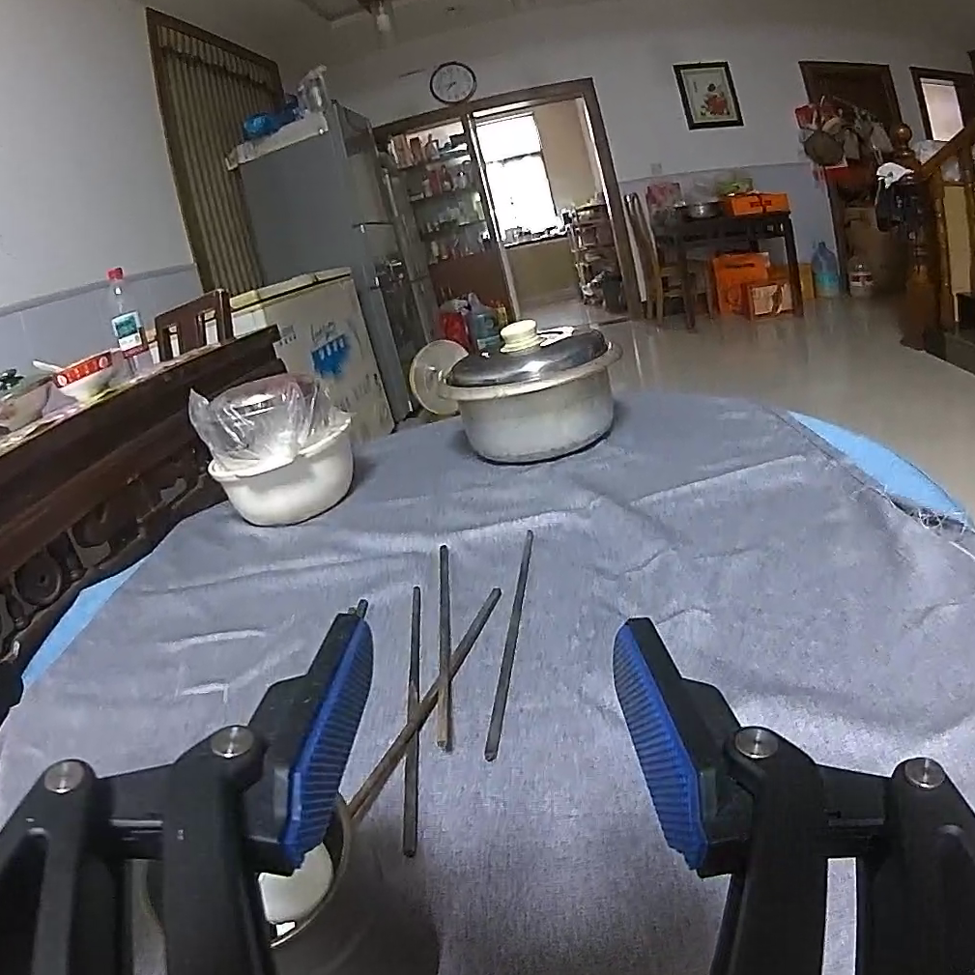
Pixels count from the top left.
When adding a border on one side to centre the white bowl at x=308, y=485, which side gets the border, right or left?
Left

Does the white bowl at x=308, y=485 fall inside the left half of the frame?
Yes

